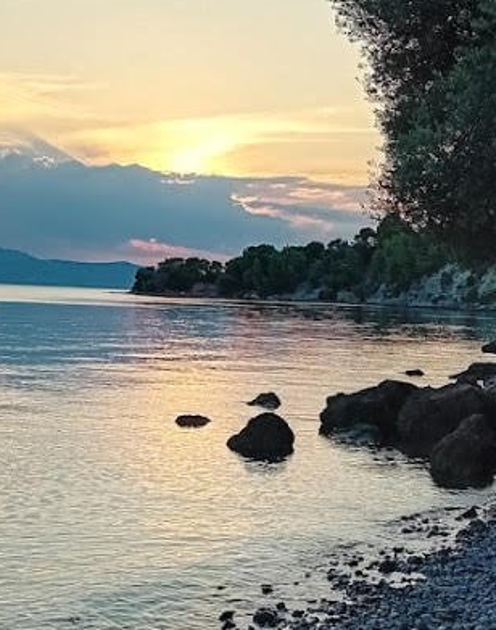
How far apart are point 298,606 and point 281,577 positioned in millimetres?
2388

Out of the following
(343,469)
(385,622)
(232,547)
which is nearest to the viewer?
(385,622)

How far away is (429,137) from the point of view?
1068 inches

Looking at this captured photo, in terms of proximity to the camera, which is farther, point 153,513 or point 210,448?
point 210,448

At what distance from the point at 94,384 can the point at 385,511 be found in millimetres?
43811

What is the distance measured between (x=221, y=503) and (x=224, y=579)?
8.93 meters

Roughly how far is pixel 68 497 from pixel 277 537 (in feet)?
28.4

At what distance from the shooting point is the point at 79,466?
130 ft

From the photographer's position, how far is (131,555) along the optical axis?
26.0m

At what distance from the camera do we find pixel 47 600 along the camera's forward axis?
71.5 ft

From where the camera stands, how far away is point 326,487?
114 feet

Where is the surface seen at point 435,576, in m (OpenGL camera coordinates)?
(3.75, -5.23, -22.49)

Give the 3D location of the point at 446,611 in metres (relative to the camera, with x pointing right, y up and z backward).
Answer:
(3.40, -5.08, -19.19)

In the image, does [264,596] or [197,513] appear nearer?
[264,596]

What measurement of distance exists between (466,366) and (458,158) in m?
53.8

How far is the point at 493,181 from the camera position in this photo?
27034 mm

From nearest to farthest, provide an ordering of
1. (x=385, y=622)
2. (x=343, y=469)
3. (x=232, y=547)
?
(x=385, y=622), (x=232, y=547), (x=343, y=469)

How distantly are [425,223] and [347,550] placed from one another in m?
8.71

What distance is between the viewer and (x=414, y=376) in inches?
2772

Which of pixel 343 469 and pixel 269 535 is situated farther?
pixel 343 469

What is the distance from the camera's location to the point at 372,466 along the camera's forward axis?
38.6m

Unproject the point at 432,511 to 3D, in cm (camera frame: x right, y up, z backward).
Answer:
(497, -533, -3051)

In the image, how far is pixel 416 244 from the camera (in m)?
34.0
